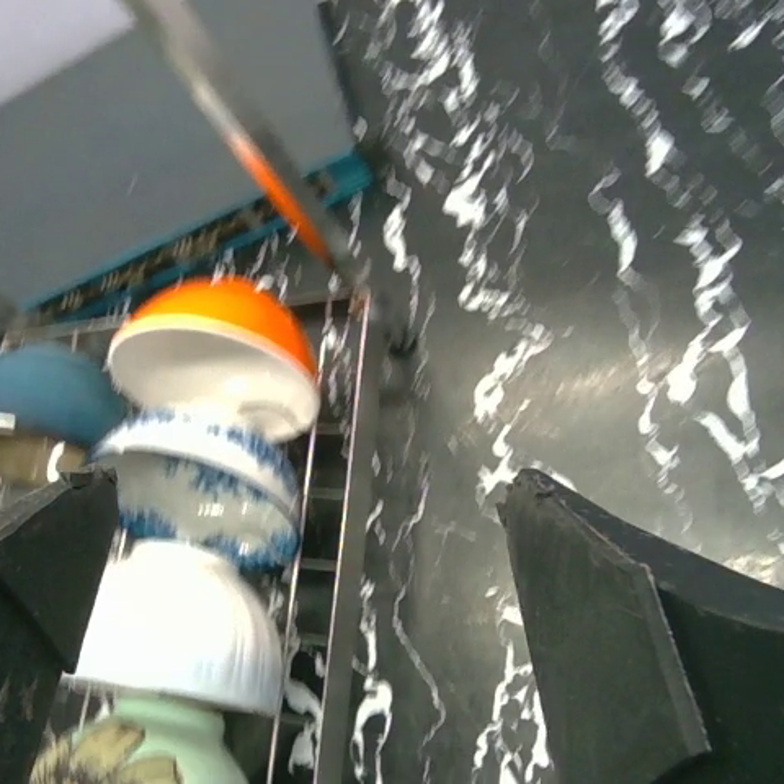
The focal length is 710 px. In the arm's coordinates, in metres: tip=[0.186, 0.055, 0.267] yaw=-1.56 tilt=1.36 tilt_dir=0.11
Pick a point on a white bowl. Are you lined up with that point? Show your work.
White bowl: pixel (180, 641)
Spot straight below the gripper: (533, 638)
Gap right in the picture ≈ -0.124 m
Gap up in the picture ≈ -0.009 m
Picture right, in the arm's axes = (cos(yaw), sin(yaw)) = (cos(-1.56), sin(-1.56)) = (0.011, -1.000)
Picture up, in the arm's axes = (-sin(yaw), cos(yaw)) = (1.000, 0.011)
Move = gap right * picture right + gap up * picture up = -0.124 * (0.011, -1.000) + (-0.009) * (1.000, 0.011) = (-0.010, 0.124) m
Goal = tip + move = (0.186, 0.055) + (-0.010, 0.124) = (0.176, 0.179) m
Distance to move = sqrt((-0.010)^2 + 0.124^2) = 0.124 m
Lined up (within 0.02 m)? 0.124 >= 0.02, so no
